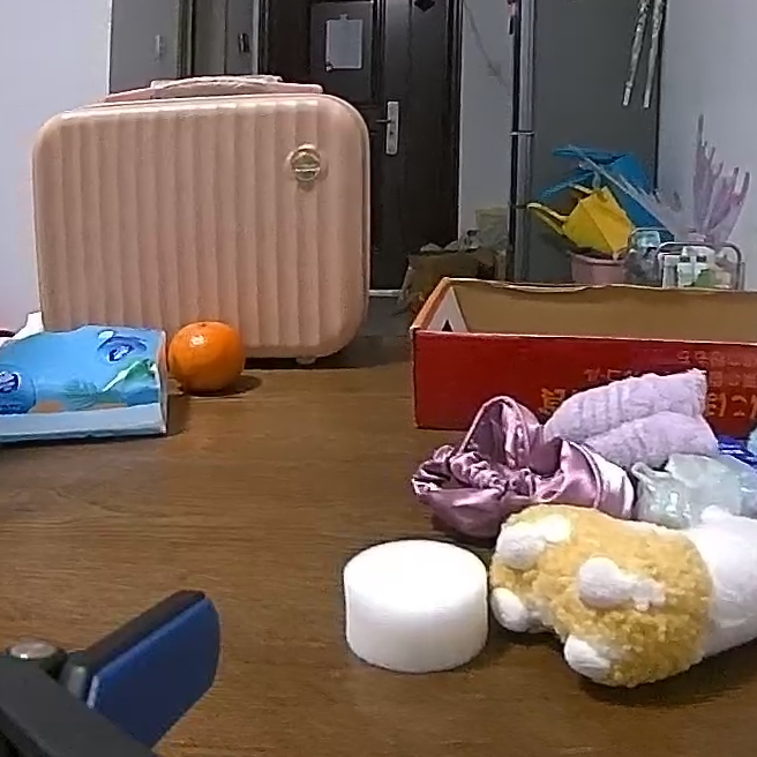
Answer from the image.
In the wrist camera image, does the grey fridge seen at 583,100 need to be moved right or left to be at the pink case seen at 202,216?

Left

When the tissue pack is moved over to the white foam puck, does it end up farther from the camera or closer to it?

Closer

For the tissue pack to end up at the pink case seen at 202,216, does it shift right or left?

Right

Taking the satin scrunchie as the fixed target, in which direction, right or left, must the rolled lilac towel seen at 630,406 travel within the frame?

Left

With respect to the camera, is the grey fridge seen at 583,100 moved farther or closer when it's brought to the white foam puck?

Closer

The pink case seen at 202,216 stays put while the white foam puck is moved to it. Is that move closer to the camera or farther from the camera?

Farther

